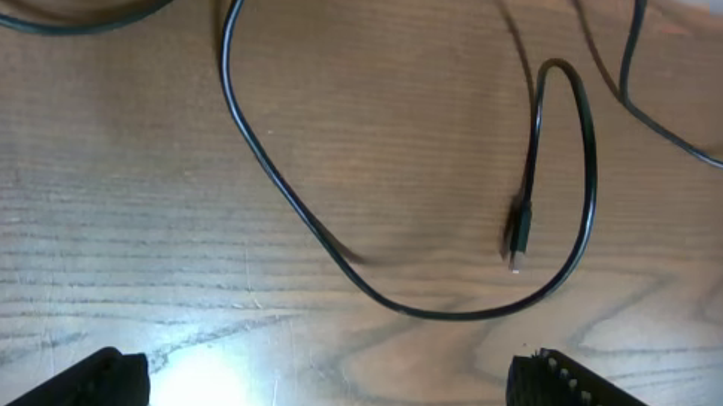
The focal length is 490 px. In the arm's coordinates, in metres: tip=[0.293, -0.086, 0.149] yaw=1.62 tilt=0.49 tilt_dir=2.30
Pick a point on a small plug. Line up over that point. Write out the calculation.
Small plug: at (518, 229)
Going straight down, the gripper lands at: (206, 226)
Gap right in the image ≈ 0.194 m
Gap up in the image ≈ -0.014 m
Image right, in the arm's axes = (cos(yaw), sin(yaw)) = (cos(1.62), sin(1.62)) = (-0.049, 0.999)
Image up, in the arm's axes = (-sin(yaw), cos(yaw)) = (-0.999, -0.049)
Move = gap right · image right + gap up · image up = 0.194 · (-0.049, 0.999) + (-0.014) · (-0.999, -0.049) = (0.004, 0.194) m
Target = tip + move = (0.293, -0.086) + (0.004, 0.194) = (0.297, 0.108) m
Length of the move = √(0.004² + 0.194²) = 0.194 m
Lined up to begin with (within 0.02 m)? 0.194 ≥ 0.02, so no
